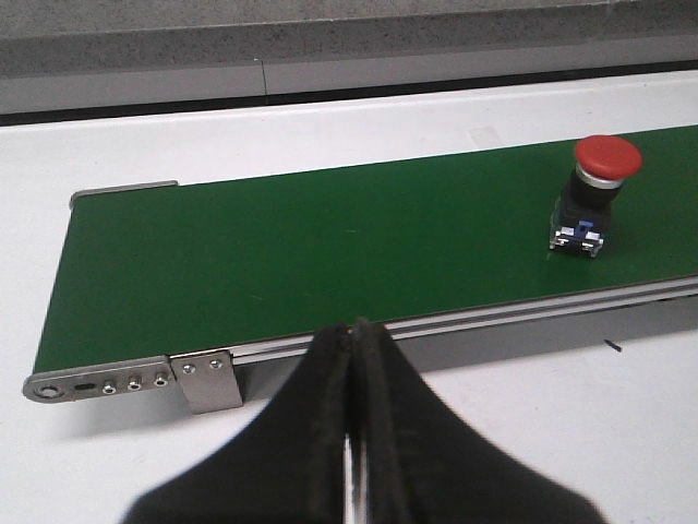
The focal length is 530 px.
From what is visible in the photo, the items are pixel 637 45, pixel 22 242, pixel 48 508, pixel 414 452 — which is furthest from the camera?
pixel 637 45

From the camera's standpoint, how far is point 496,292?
1.129 ft

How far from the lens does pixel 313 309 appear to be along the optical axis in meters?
0.33

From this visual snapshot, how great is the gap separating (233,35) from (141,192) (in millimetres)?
218

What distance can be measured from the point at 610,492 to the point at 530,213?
18.7 cm

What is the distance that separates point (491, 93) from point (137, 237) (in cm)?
43.6

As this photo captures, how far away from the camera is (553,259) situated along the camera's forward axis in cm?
36.2

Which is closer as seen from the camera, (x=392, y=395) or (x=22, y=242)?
(x=392, y=395)

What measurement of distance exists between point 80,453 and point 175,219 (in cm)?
16.3

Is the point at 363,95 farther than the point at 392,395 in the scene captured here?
Yes

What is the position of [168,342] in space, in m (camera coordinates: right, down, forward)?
(-0.107, 0.062, 0.318)

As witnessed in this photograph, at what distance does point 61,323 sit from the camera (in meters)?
0.33

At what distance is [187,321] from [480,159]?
25.9cm

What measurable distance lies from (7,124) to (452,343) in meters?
0.52

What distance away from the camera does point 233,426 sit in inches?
14.06

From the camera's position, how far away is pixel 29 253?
457 millimetres

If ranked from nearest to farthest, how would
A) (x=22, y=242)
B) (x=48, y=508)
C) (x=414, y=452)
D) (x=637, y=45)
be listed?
(x=414, y=452), (x=48, y=508), (x=22, y=242), (x=637, y=45)

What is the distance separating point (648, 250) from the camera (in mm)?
367

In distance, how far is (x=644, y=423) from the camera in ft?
1.18

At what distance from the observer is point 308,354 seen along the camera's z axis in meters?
0.10

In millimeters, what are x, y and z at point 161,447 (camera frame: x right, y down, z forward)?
(-121, 135, 347)

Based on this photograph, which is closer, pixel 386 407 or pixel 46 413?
pixel 386 407

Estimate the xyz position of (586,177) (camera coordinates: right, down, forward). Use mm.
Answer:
(147, -37, 334)
